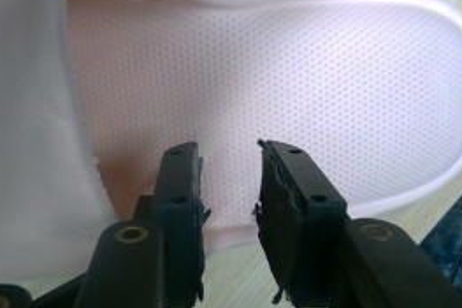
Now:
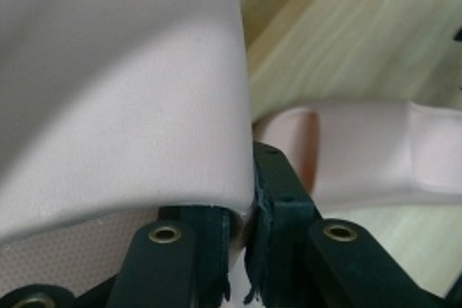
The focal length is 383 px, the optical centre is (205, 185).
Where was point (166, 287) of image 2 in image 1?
on the gripper
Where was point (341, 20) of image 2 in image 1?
out of view
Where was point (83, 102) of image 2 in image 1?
out of view
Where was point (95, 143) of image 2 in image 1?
out of view
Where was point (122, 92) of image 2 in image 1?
out of view
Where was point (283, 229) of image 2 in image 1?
on the gripper
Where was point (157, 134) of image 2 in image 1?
out of view
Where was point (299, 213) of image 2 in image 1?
on the gripper
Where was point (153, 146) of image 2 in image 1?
out of view
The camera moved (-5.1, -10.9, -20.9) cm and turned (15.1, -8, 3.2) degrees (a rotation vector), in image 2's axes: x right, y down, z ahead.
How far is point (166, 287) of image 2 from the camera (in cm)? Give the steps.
Same point in image 1: it moves with the camera, so can't triangulate
Depth by eye ≈ 6.5 cm
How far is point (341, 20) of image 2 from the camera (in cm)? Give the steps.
Same point in image 1: out of view, so can't triangulate
Depth by eye ≈ 39.8 cm
